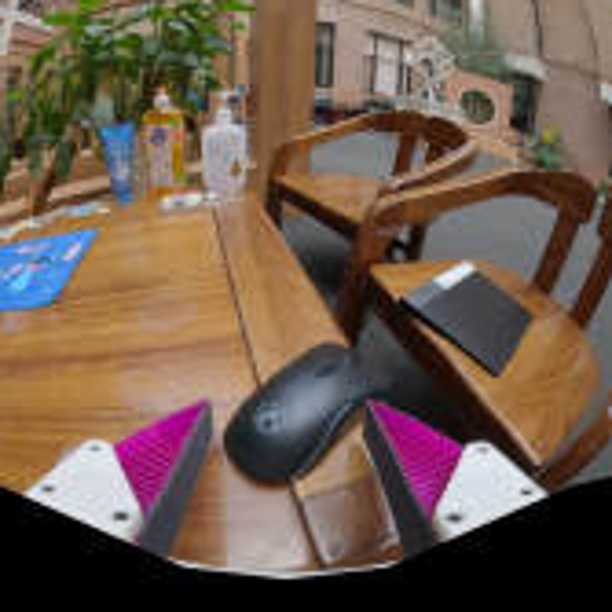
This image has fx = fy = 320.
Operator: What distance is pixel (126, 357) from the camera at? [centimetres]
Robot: about 24.1 cm
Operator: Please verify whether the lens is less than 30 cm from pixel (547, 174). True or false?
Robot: false
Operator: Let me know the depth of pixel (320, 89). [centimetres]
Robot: about 562.2 cm
